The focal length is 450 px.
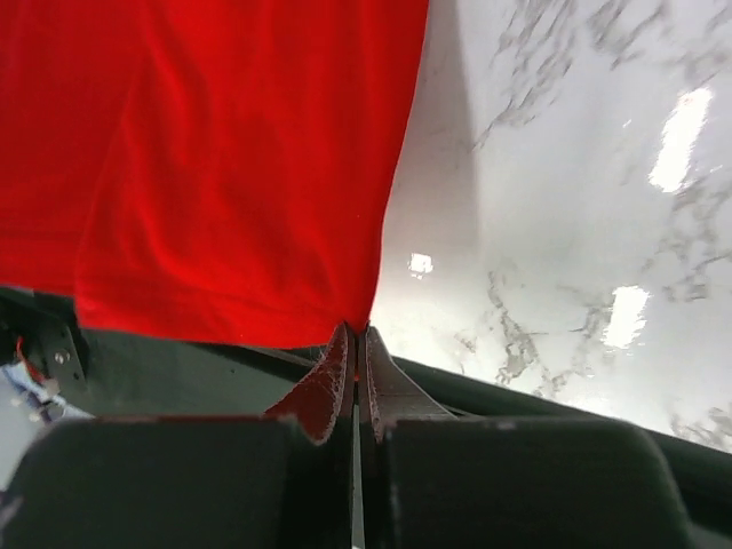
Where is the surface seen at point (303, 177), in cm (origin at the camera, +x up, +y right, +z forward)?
(3.5, -2.2, 16.2)

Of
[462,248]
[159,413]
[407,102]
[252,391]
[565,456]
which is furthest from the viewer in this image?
[159,413]

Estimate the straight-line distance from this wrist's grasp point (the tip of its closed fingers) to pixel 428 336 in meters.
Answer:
0.061

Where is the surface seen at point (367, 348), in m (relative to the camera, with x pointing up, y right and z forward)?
(-0.019, 0.001, 0.119)

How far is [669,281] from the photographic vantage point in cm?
14.9

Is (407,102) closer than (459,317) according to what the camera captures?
Yes

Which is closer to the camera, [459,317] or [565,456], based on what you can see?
[565,456]

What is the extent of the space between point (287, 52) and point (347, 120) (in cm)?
3.6

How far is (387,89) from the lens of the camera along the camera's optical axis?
0.500 ft

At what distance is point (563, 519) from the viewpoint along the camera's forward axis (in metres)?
0.030

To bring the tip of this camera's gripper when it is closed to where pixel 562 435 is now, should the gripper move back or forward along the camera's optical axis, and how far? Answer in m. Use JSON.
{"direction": "back", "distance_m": 0.116}

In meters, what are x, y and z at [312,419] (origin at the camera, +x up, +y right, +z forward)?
(-0.024, -0.009, 0.075)

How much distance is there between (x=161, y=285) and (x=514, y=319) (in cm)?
14.2

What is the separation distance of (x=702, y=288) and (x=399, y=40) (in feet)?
0.428

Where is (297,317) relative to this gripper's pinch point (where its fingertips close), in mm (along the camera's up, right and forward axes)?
(6, -22, 12)

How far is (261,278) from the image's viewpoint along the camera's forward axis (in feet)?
0.542

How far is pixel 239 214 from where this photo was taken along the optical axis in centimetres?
16.9

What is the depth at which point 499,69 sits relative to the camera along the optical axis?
0.481 feet

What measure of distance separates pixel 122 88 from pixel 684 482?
11.07 inches

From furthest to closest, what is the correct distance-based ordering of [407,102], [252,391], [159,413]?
[159,413], [252,391], [407,102]

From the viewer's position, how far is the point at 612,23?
0.129 meters

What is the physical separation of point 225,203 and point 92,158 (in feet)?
0.234

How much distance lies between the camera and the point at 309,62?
0.162 m

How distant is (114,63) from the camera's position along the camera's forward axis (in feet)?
0.619

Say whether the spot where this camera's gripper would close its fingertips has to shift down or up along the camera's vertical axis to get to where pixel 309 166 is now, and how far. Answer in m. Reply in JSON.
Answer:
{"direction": "up", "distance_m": 0.060}

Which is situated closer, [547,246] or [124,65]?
[547,246]

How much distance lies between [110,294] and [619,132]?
19.4 cm
